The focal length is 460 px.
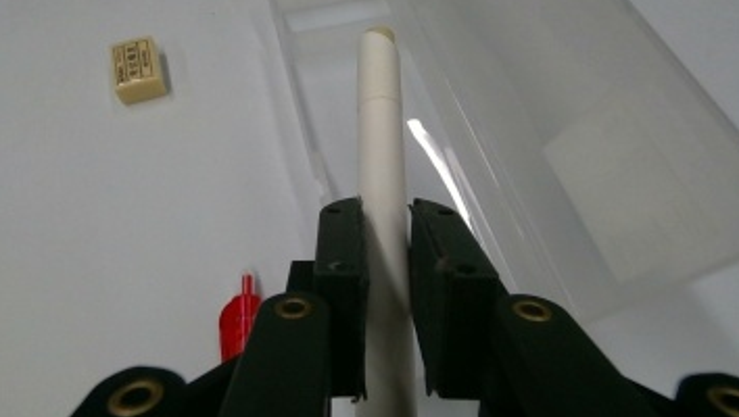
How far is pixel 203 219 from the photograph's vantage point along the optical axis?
19.6 cm

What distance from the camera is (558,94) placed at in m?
0.167

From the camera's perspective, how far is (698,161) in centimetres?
12.9

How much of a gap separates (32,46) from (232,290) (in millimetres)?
193

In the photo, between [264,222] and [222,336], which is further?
[264,222]

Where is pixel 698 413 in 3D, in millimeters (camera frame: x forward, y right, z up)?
(54, 37, -23)

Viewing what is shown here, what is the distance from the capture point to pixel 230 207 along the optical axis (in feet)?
0.654

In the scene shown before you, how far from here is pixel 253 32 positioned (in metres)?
0.251

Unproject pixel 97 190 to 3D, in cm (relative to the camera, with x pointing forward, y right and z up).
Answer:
(20.1, -12.6, 0.8)

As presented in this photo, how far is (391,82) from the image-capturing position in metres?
0.108

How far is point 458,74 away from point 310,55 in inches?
3.14

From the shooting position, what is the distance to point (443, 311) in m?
0.068

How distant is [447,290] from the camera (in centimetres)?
6.8

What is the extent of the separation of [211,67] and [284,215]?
3.93 inches

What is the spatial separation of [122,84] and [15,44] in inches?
3.51

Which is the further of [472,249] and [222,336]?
[222,336]

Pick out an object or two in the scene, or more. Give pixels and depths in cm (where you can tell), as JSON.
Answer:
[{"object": "clear plastic hinged pencil case", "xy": [564, 109]}, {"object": "slim white cylindrical pen", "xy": [383, 159], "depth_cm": 9.7}]

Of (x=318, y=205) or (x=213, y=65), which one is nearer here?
(x=318, y=205)
